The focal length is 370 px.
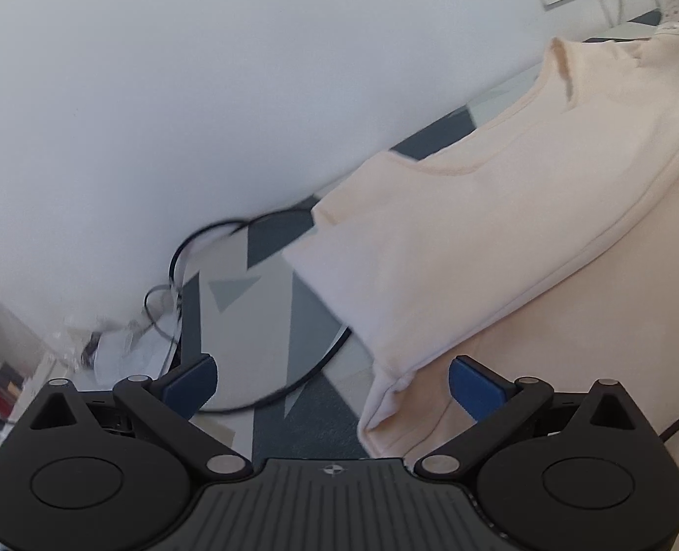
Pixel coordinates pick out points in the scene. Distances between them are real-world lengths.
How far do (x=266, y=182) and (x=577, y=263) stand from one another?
32.5cm

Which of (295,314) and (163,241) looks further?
(163,241)

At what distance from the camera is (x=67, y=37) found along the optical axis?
0.824 feet

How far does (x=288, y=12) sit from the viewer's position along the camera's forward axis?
293 mm

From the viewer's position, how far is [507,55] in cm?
33.8

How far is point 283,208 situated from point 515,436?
1.223ft

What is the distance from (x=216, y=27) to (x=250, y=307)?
0.916 ft

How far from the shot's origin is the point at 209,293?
1.162 feet

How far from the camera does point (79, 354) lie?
414 millimetres

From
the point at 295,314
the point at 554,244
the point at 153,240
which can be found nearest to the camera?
the point at 554,244

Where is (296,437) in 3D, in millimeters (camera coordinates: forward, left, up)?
(193, 24, -92)

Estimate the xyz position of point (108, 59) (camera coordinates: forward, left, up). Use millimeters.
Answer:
(280, 242, 228)

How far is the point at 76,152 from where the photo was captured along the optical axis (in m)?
0.328

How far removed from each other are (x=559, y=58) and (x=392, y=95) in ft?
0.605

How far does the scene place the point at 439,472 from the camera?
58 mm

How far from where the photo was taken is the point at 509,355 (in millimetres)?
152

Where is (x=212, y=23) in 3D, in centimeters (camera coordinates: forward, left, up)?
(28.6, 12.4, 25.1)

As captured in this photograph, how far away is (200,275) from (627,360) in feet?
1.233

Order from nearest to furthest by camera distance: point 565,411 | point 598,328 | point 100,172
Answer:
point 565,411, point 598,328, point 100,172

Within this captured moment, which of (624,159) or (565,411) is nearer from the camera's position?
(565,411)

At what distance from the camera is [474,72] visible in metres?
0.348

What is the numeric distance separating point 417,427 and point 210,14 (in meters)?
0.386

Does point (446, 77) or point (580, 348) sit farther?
point (446, 77)
